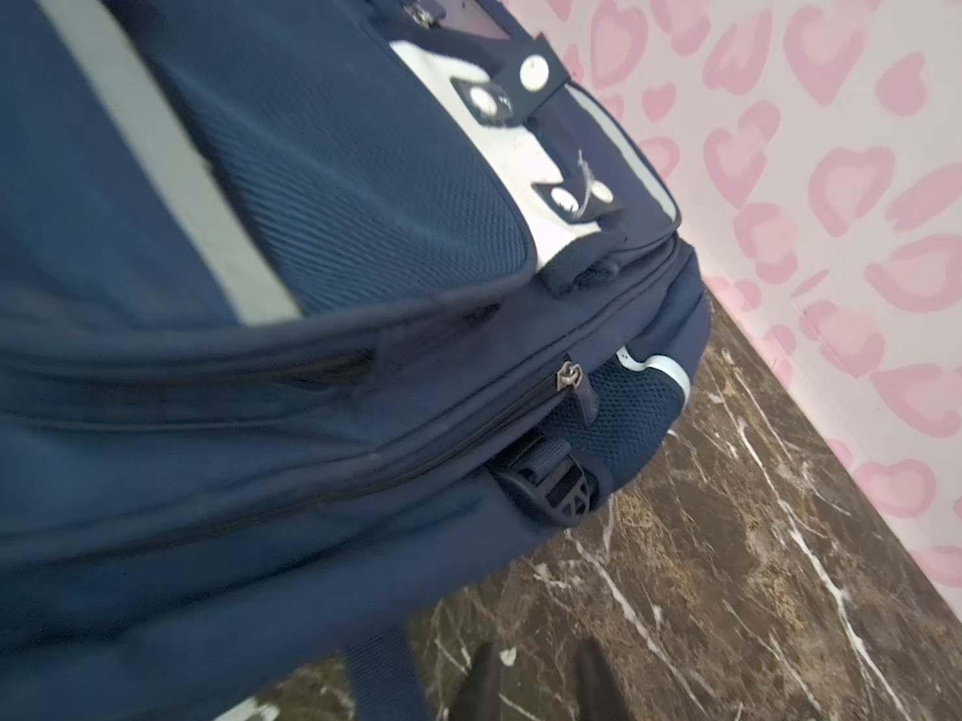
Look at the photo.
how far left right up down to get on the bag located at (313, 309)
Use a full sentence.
The move is 0.043 metres to the left and 0.062 metres up.
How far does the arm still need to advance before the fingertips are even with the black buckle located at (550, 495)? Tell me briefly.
0.057 metres.
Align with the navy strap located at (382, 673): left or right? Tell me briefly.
Left, that's it.
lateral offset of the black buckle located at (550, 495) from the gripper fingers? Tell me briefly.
About 0.007 metres to the right.
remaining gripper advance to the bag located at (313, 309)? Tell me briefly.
Approx. 0.023 metres.
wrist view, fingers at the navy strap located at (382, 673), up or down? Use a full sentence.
Shift down, then it points at the navy strap located at (382, 673).
